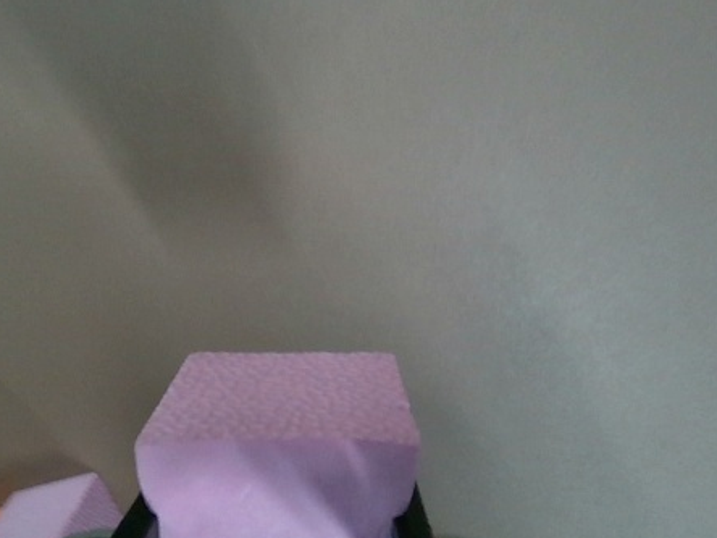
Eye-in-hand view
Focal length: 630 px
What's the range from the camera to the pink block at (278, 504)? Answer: 130mm
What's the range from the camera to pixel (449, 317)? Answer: 339mm
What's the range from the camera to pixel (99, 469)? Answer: 379mm
